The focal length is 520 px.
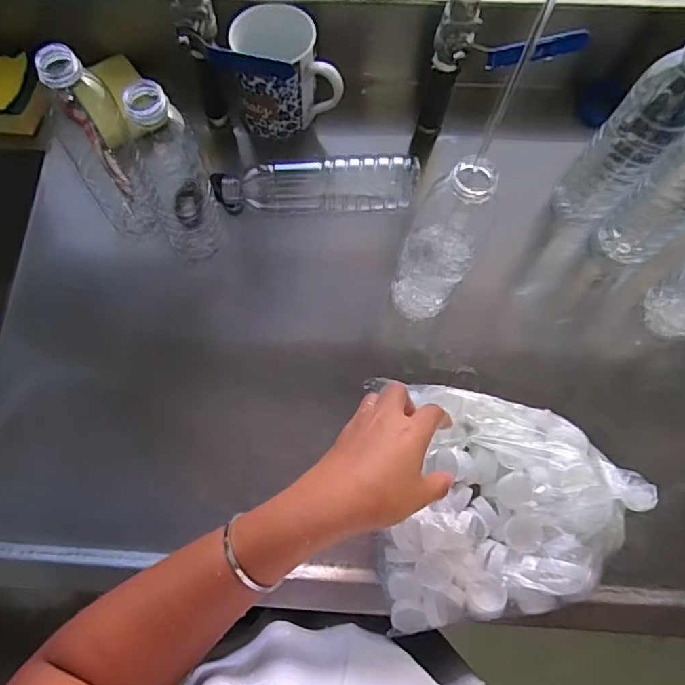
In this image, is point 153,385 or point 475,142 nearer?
point 153,385

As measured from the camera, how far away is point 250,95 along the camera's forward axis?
580 mm

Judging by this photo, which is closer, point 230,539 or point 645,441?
point 230,539

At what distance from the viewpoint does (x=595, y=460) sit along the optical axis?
18.68 inches

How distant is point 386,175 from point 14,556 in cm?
54.4

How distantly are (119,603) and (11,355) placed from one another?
32.4 cm

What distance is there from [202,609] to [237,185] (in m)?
0.42

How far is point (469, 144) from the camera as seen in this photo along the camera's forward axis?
0.65 m

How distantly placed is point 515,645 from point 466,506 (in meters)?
1.09

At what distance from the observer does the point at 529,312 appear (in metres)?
0.67

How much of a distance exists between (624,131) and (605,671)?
129.3cm

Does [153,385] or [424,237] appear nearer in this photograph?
[424,237]

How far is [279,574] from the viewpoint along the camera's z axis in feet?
1.07

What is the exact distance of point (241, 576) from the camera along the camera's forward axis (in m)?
0.32

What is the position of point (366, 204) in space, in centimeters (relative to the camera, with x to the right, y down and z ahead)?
(2.5, -15.3, 59.9)

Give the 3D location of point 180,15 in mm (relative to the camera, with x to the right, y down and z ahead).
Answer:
(-151, -300, 491)

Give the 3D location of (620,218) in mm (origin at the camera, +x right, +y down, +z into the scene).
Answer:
(281, -125, 569)

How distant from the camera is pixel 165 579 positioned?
31.4 cm

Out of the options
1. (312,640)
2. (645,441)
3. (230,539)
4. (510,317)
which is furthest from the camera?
(510,317)

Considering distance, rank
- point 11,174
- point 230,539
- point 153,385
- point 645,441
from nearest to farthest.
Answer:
point 230,539, point 153,385, point 645,441, point 11,174

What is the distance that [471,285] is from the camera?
674 millimetres

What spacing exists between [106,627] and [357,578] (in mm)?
237

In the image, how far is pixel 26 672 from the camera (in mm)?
293
